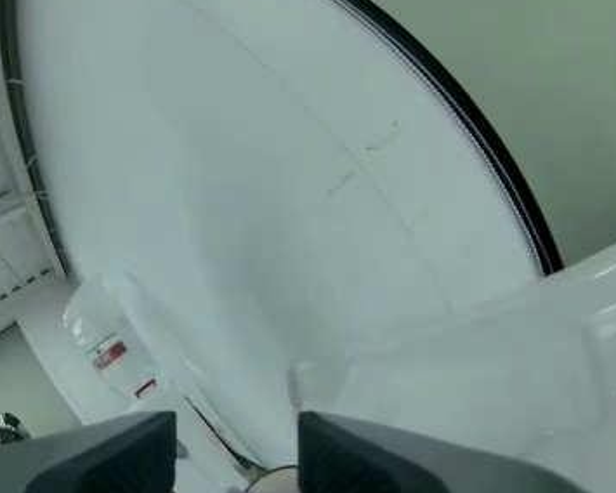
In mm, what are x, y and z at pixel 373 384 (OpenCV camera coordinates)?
(94, 176, 324)

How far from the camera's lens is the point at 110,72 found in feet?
1.403

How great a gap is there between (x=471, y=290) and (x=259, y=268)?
12.28 inches

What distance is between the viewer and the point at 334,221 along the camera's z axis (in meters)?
0.336

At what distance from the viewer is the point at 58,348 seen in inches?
88.10

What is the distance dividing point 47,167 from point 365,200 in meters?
1.988

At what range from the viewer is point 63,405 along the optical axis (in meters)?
2.049

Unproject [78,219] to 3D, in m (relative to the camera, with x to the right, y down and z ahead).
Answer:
(-1.285, -0.203, 1.136)

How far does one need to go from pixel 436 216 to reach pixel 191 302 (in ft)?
2.111

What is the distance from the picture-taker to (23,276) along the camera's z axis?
214.4cm

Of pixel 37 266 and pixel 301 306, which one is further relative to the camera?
pixel 37 266

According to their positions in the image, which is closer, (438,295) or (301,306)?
(438,295)

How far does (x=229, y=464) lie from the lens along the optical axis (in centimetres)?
89.3

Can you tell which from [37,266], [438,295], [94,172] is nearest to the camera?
[438,295]

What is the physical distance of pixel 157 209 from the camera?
1.845ft

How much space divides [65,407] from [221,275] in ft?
12.707

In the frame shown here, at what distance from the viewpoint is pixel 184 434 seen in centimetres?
84.9

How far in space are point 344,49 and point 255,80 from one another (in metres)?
0.116

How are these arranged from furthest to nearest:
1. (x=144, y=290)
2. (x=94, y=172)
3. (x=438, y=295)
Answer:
(x=144, y=290) > (x=94, y=172) > (x=438, y=295)

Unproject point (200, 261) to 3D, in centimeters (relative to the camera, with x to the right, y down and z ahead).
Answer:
(-23.8, 3.0, 55.1)

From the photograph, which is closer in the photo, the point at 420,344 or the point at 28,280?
the point at 420,344

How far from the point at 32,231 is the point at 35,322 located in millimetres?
1443

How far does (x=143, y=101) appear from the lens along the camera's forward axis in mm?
418
